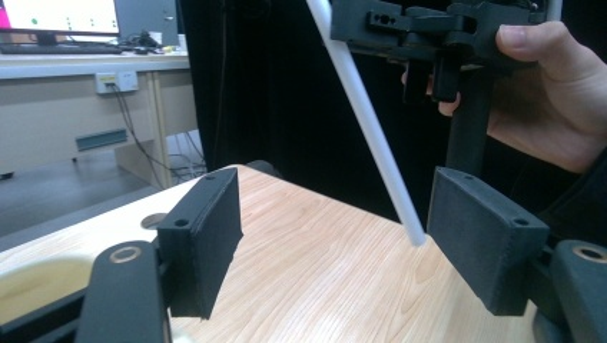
Distance between point (9,146) and point (19,47) please
I need it in metres. Reply in plain English.
Answer: The distance is about 0.495 meters.
I want to know how far point (66,202) is from point (66,315). I need it in metres. Reply in plain English.
Answer: approx 1.958 meters
How far is point (66,202) from where the picture was taken, in metres? Reply in plain English.
Answer: Estimated at 1.606 meters.
